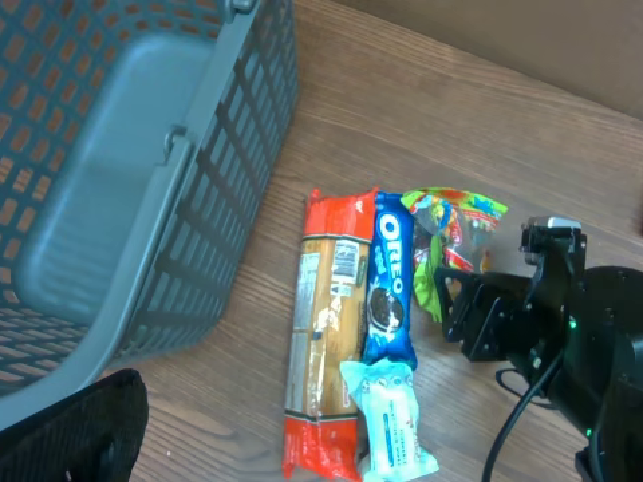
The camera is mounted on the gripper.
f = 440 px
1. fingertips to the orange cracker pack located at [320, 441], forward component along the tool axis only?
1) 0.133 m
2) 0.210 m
2
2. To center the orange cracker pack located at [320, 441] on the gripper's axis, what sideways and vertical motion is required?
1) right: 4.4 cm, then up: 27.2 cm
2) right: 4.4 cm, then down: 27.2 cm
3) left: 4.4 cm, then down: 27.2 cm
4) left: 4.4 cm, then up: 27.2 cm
3
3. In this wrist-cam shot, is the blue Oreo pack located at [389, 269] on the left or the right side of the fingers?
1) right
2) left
1
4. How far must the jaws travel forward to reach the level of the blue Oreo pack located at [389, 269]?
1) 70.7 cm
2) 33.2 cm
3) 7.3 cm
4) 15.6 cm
2
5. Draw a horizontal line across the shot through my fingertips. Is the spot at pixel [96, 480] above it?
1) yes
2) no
2
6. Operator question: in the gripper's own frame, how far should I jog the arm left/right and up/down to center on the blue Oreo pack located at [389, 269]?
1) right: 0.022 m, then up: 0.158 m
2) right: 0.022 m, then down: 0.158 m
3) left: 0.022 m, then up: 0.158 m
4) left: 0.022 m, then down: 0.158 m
2
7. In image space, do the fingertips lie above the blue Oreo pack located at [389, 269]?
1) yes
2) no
2
